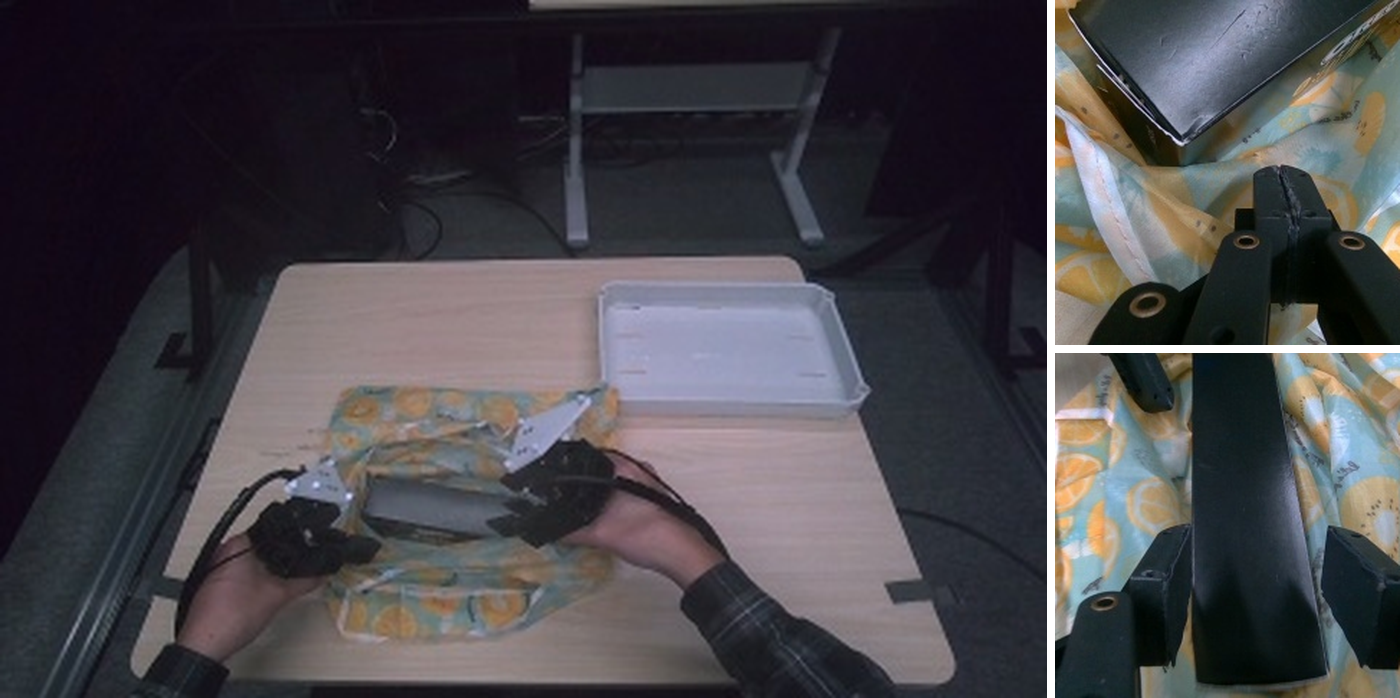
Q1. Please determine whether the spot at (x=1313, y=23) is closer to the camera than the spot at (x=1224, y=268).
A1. no

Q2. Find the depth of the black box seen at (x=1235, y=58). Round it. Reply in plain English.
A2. The black box seen at (x=1235, y=58) sits about 8 cm away.

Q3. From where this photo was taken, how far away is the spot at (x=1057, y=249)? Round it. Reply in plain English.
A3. 9 cm, roughly.

